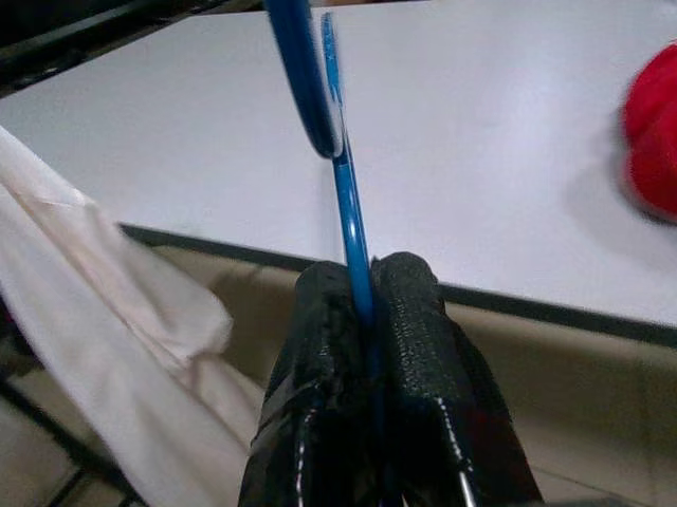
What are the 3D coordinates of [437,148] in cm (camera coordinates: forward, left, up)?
(33.4, -7.6, 8.0)

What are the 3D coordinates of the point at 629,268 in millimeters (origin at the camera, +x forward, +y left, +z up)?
(217, -146, -8)

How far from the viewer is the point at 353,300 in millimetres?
79

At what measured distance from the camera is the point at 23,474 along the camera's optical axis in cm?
90.2

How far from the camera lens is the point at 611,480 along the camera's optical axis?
0.793 metres

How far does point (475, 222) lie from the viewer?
0.262 m

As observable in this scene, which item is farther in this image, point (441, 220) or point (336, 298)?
point (441, 220)

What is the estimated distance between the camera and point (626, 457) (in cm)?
81.9

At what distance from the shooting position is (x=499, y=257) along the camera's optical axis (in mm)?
235

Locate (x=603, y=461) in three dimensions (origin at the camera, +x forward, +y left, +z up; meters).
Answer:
(0.818, -0.498, -0.392)

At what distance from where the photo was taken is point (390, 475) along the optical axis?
2.59 inches

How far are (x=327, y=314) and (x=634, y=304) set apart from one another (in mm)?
189

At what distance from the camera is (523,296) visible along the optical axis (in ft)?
0.693

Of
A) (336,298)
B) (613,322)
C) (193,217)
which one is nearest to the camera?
(336,298)

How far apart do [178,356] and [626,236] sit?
0.333 metres

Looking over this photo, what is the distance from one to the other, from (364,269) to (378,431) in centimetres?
3.1

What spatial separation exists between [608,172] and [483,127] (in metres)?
0.104

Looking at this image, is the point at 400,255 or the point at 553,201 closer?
the point at 400,255

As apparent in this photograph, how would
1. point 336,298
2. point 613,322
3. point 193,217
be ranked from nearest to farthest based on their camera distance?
point 336,298, point 613,322, point 193,217

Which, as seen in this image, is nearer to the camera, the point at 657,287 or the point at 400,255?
the point at 400,255

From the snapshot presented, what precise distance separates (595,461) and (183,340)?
2.708 ft

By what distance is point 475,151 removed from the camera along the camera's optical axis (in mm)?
326
